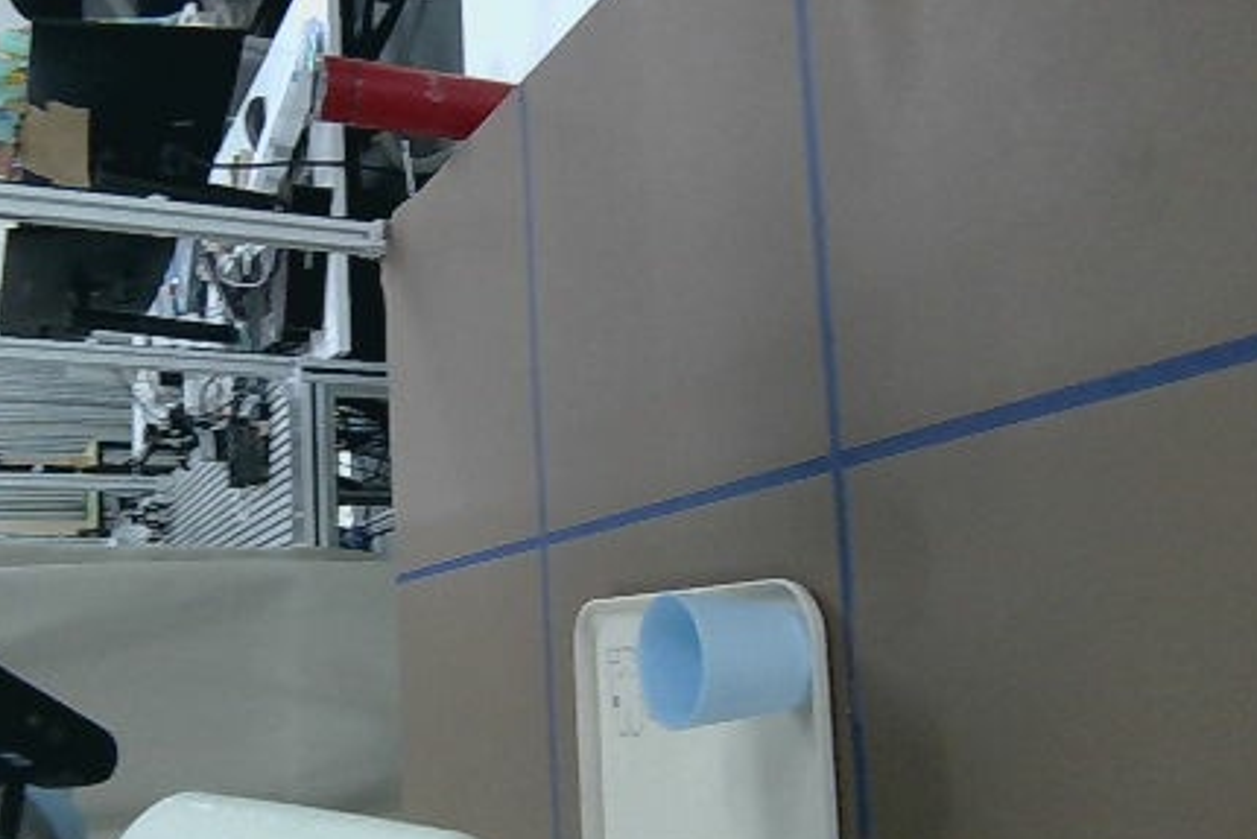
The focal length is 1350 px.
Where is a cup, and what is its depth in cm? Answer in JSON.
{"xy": [726, 650], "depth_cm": 72.2}
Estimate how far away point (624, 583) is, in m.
0.982
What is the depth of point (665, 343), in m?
0.931
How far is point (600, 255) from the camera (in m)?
1.025
